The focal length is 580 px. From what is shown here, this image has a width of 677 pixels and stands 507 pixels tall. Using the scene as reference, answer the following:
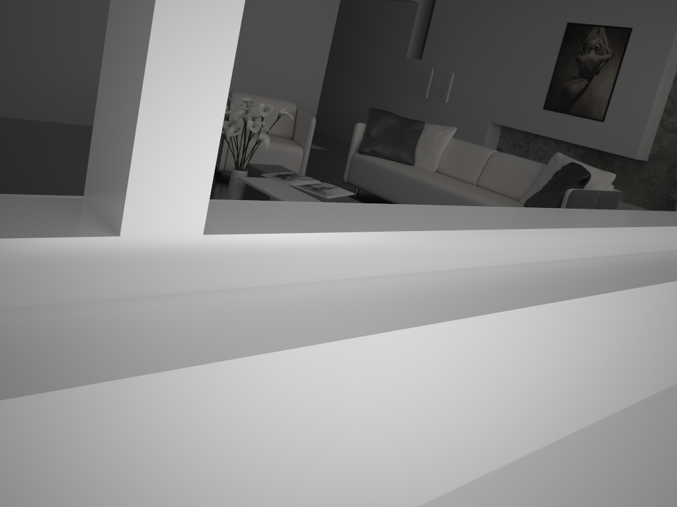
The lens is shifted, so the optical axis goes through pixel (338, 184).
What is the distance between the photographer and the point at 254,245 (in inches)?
23.8

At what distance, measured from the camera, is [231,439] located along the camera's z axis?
1.10 meters

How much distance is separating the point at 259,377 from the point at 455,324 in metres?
0.57

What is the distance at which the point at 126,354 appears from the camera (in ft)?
1.44

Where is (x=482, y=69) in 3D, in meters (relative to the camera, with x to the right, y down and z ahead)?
(1.84, -1.46, 7.46)

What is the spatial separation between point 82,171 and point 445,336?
353 cm

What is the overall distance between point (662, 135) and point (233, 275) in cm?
649

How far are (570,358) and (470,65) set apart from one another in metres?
6.12

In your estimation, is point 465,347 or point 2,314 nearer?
point 2,314

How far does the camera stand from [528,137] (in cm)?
723

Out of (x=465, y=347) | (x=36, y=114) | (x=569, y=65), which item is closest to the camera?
(x=465, y=347)

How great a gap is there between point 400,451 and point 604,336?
3.32ft

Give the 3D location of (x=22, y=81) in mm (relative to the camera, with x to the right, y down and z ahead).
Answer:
(-2985, -968, 5504)

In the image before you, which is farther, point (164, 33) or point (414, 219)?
point (414, 219)

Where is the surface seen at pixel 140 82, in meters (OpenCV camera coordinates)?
(-0.17, -0.08, 0.49)

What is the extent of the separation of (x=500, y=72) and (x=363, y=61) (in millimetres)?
2595

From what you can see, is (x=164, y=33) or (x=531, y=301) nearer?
(x=164, y=33)

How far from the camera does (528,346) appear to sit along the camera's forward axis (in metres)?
1.74

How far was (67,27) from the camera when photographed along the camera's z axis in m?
5.61

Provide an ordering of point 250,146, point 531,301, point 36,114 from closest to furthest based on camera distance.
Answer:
point 531,301, point 250,146, point 36,114

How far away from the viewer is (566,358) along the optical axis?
1.94 m

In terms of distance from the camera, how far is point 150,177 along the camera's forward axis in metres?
0.51

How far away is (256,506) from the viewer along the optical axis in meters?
1.19
